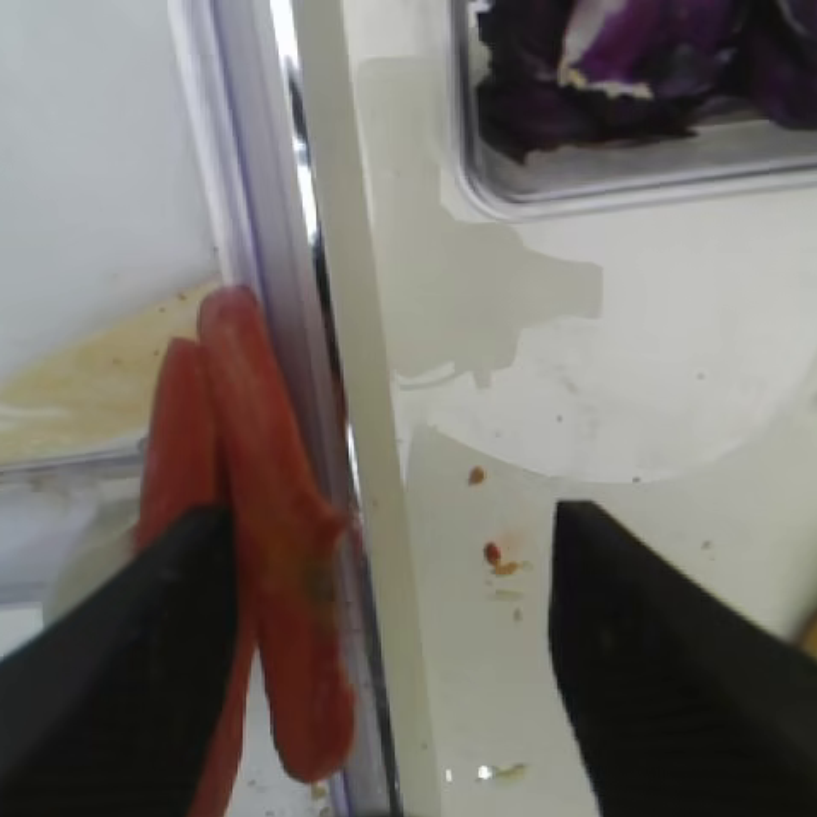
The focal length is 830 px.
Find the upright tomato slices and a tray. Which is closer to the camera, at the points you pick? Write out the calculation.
Upright tomato slices: pixel (276, 564), depth ≈ 14.0 cm
Tray: pixel (609, 392), depth ≈ 18.3 cm
Compare the depths: 14.0 < 18.3
Answer: upright tomato slices
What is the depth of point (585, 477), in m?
0.189
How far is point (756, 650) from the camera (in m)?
0.078
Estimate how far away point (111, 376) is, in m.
0.182
